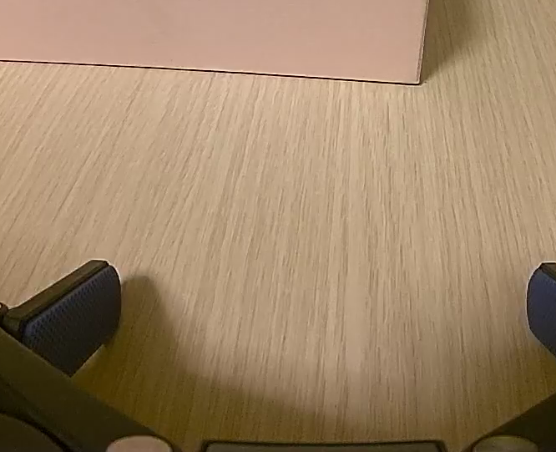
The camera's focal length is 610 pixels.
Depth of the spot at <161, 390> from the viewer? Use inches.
5.9

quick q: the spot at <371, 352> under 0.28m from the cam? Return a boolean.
True

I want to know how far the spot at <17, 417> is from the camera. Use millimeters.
71

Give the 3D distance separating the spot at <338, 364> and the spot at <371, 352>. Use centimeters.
0.9

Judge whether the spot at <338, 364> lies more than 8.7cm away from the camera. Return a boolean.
True

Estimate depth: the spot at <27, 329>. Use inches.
3.9

